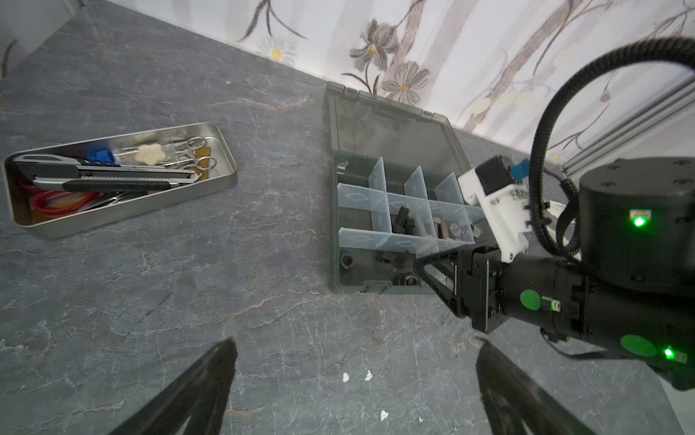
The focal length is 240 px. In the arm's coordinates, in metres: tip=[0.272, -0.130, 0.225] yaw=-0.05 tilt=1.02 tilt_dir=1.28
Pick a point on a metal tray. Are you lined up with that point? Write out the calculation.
Metal tray: pixel (129, 206)
Where the gripper would land, going straight down: (283, 358)
Offset right in the picture ~ -0.186 m
Offset up in the picture ~ 0.139 m
Picture right, in the arm's axes = (cos(yaw), sin(yaw)) = (cos(-0.05), sin(-0.05)) = (0.999, -0.050)
Picture up, in the arm's axes = (-sin(yaw), cos(yaw)) = (0.050, 0.999)
Move = offset right * picture right + offset up * picture up = -0.186 * (0.999, -0.050) + 0.139 * (0.050, 0.999) = (-0.179, 0.148) m
Target = tip + move = (0.272, -0.130) + (-0.179, 0.148) = (0.093, 0.018) m
Length of the move = sqrt((-0.179)**2 + 0.148**2) = 0.232 m
Lined up (within 0.02 m)? 0.232 >= 0.02, so no
